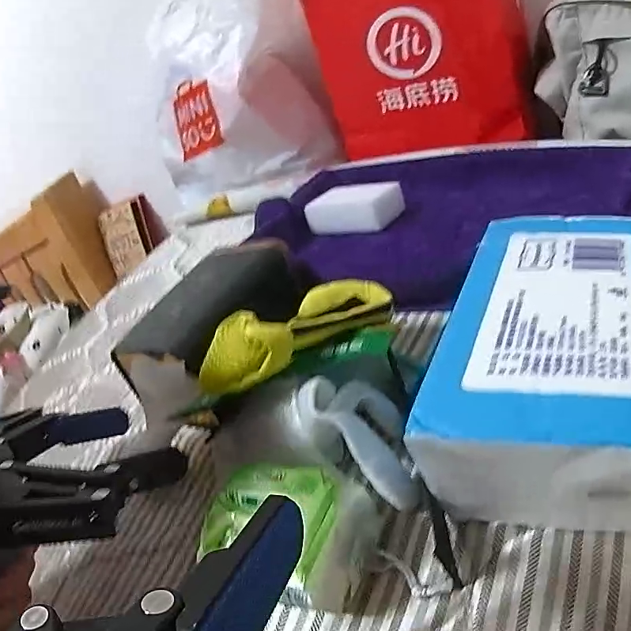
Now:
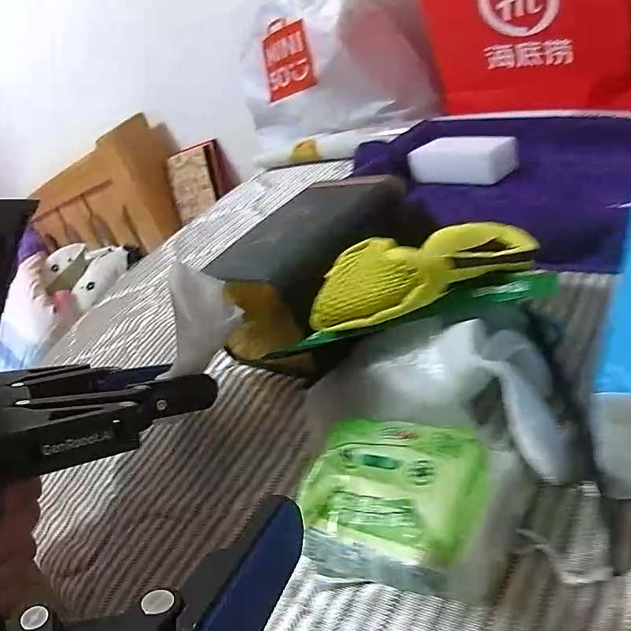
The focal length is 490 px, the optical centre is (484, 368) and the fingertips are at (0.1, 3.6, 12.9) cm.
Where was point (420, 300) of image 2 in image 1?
[274, 365]
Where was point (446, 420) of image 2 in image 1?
[308, 462]
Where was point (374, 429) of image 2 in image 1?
[253, 473]
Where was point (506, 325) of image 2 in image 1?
[355, 376]
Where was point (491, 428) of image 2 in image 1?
[346, 466]
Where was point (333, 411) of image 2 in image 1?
[230, 458]
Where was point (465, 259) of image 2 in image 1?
[314, 325]
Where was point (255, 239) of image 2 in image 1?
[162, 310]
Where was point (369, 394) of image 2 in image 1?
[254, 443]
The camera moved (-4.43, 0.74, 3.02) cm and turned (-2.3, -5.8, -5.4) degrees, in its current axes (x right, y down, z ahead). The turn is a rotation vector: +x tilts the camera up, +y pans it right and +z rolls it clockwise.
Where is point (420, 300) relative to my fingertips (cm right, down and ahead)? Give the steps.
Same point in image 1: (274, 365)
Lens distortion: too large to triangulate
Depth ≈ 16.2 cm
Right of the camera = (x − centre x) × depth ÷ focal length = (420 − 484) × 16.2 ÷ 490 = -2.1 cm
Down from the camera = (y − centre y) × depth ÷ focal length = (300 − 368) × 16.2 ÷ 490 = -2.2 cm
From the fingertips = (right, down, depth) − fingertips = (-2.1, -2.2, 16.2) − (0.1, 3.6, 12.9) = (-2.2, -5.8, 3.3) cm
Would the fingertips close on that exact spot? no
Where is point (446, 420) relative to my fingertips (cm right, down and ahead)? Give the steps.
Same point in image 1: (308, 462)
Lens distortion: too large to triangulate
Depth ≈ 17.4 cm
Right of the camera = (x − centre x) × depth ÷ focal length = (446 − 484) × 17.4 ÷ 490 = -1.3 cm
Down from the camera = (y − centre y) × depth ÷ focal length = (420 − 368) × 17.4 ÷ 490 = 1.8 cm
From the fingertips = (right, down, depth) − fingertips = (-1.3, 1.8, 17.4) − (0.1, 3.6, 12.9) = (-1.4, -1.8, 4.5) cm
Would the fingertips close on that exact spot? no
